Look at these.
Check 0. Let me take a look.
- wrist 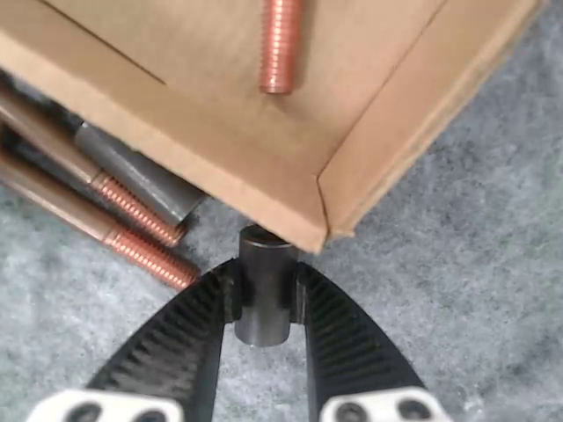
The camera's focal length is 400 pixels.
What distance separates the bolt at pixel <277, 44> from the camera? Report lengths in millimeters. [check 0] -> ~102 mm
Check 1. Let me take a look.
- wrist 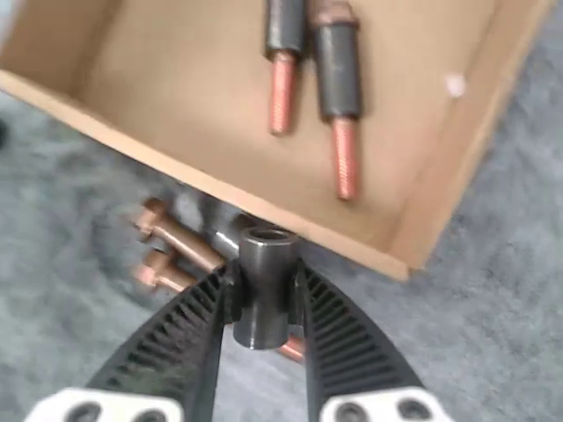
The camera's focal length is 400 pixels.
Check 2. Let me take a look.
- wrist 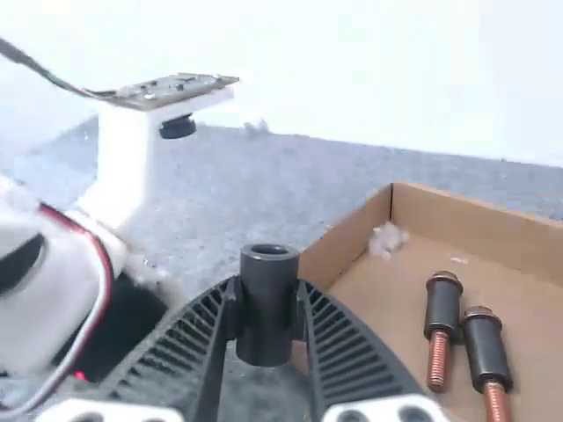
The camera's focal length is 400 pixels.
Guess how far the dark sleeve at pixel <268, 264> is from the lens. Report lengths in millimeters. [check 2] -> ~115 mm
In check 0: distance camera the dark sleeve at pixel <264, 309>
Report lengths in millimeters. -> ~121 mm
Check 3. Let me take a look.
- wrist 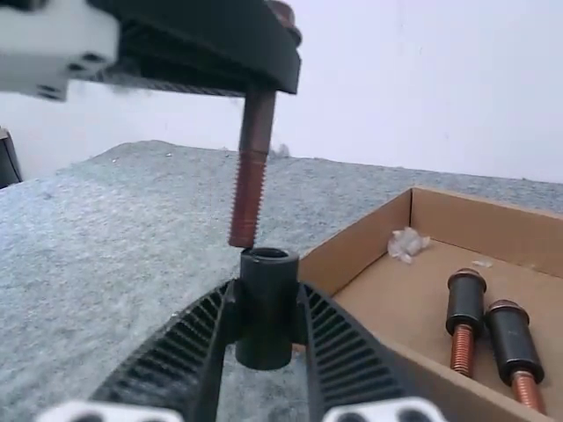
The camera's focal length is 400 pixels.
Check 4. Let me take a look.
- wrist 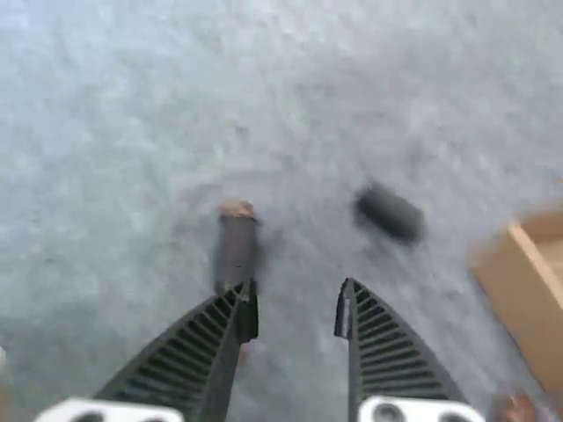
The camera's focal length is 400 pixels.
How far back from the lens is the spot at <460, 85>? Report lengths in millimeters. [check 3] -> ~368 mm
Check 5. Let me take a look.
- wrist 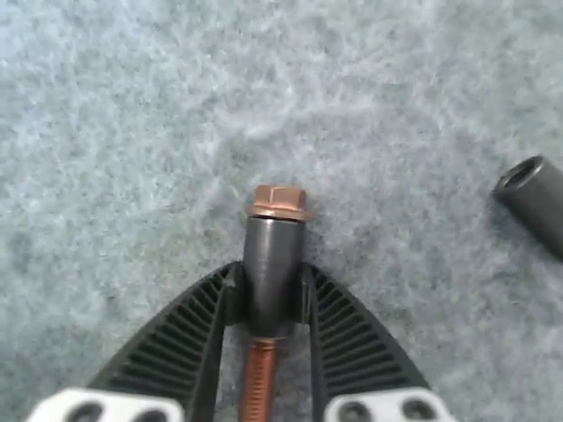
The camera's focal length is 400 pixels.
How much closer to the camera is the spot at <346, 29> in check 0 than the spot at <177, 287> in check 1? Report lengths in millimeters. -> 58 mm
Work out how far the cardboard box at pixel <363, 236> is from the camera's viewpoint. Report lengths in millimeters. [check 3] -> ~269 mm
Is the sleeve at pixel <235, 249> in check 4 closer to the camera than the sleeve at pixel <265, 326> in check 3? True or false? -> false
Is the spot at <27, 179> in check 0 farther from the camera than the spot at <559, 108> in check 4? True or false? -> false
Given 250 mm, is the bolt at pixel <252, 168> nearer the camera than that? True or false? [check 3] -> true
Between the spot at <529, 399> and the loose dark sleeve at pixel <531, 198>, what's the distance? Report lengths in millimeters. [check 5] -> ~77 mm
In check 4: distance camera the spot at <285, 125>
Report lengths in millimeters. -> ~233 mm
